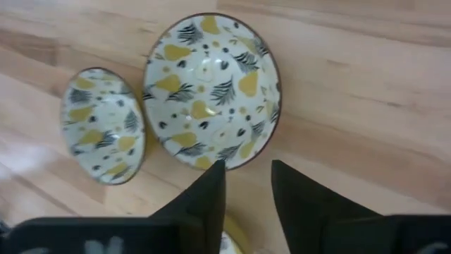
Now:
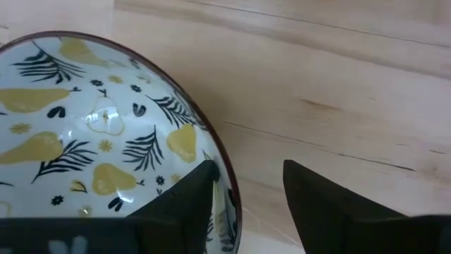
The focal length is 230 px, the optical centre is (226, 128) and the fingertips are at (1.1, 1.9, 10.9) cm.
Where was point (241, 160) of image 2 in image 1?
[289, 99]
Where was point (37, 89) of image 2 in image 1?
[179, 47]
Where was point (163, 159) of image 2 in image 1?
[235, 96]
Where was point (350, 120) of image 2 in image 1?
[356, 72]
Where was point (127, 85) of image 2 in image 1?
[221, 48]
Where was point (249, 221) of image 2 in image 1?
[284, 143]
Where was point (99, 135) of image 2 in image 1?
[198, 82]
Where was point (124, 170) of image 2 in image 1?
[210, 105]
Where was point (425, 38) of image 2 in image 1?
[402, 19]
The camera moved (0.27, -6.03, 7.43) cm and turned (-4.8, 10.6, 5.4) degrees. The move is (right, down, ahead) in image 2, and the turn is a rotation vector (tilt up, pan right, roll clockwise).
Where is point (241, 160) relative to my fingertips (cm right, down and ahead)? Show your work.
Match in image 1: (289, 99)
Lens distortion: small
With the camera's turn undone = (289, 99) rotated by (4.8, -10.6, -5.4) degrees = (242, 77)
Parallax in y = 77 - 160 = -83 px
Pixels from centre = 77 - 128 = -51 px
Depth = (focal length · move down - pixels from centre · move ahead) / parallax = (230 · (-6.03) - (-51) · 7.43) / (-83) = (-1386.9 - (-378.93)) / (-83) = -1007.97 / (-83) = 12.1 cm
Right of the camera = (x - centre x) · depth / focal length = (241 - 226) · 12.1 / 230 = 0.8 cm
Down from the camera = (y - centre y) · depth / focal length = (160 - 128) · 12.1 / 230 = 1.7 cm
Offset = (right, down, depth) - fingertips = (0.8, 1.7, 12.1) - (1.1, 1.9, 10.9) = (-0.3, -0.2, 1.2) cm
Is that point where the fingertips would close? maybe
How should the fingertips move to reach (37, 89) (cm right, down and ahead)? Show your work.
Match in image 1: (179, 47)
Lens distortion: small
With the camera's turn undone = (179, 47) rotated by (4.8, -10.6, -5.4) degrees = (121, 26)
Parallax in x = 121 - 37 = 84 px
Pixels from centre = 121 - 226 = -105 px
Depth = (focal length · move right - pixels from centre · move ahead) / parallax = (230 · 0.27 - (-105) · 7.43) / 84 = (62.1 - (-780.15)) / 84 = 842.25 / 84 = 10.0 cm
Right of the camera = (x - centre x) · depth / focal length = (37 - 226) · 10.0 / 230 = -8.2 cm
Down from the camera = (y - centre y) · depth / focal length = (89 - 128) · 10.0 / 230 = -1.7 cm
Offset = (right, down, depth) - fingertips = (-8.2, -1.7, 10.0) - (1.1, 1.9, 10.9) = (-9.3, -3.6, -0.9) cm
Is that point where the fingertips would close? no
